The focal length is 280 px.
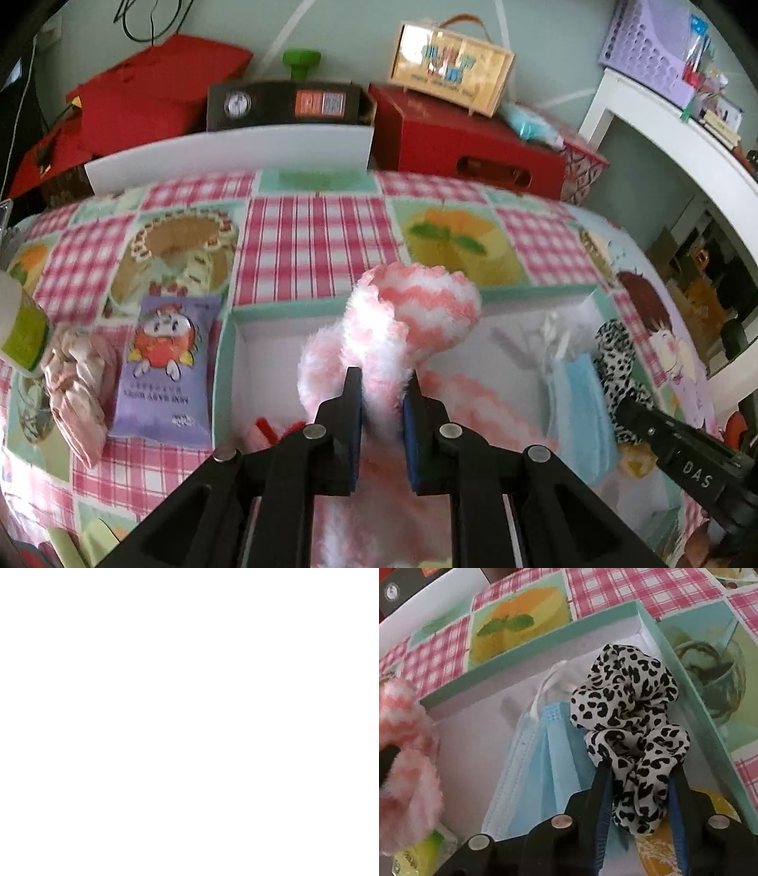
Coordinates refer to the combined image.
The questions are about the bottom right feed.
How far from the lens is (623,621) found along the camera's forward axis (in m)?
0.181

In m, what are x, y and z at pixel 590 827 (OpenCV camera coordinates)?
(0.005, 0.032, 0.080)

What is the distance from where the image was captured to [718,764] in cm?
11.7

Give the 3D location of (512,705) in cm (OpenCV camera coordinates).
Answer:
(-4.3, -1.2, 20.6)

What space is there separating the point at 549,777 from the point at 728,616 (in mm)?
170

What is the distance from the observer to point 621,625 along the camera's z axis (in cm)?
18.3

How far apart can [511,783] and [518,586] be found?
23.1cm

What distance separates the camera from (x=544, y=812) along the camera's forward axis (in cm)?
13.6

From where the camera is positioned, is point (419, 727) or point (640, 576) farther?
point (640, 576)

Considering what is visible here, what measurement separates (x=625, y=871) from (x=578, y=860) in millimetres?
75

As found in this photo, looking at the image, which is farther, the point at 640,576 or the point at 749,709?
the point at 640,576

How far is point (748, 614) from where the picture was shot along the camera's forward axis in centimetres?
16.4

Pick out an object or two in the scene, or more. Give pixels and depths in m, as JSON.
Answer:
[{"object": "black-and-white leopard-print fabric scrunchie", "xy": [631, 713], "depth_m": 0.129}]

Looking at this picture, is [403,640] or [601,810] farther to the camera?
[403,640]

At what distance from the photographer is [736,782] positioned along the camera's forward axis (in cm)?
10.2

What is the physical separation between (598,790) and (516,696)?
130mm

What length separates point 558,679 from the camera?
0.619ft

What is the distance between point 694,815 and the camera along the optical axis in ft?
0.245
